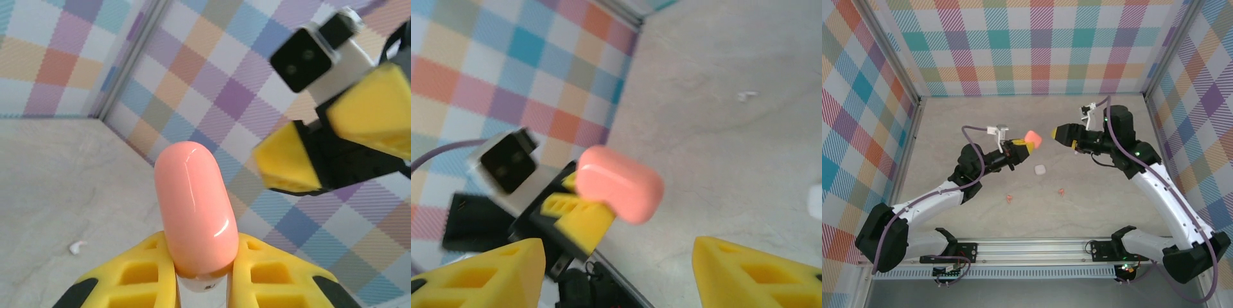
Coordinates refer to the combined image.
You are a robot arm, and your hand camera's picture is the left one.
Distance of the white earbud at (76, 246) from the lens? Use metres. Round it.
Around 0.38 m.
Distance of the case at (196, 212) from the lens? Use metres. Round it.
Around 0.07 m.
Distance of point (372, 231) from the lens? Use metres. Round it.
Around 0.63 m.
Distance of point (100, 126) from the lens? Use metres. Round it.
Around 0.77 m.
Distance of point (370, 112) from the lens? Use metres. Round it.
Around 0.11 m.
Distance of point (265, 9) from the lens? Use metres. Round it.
Around 0.65 m.
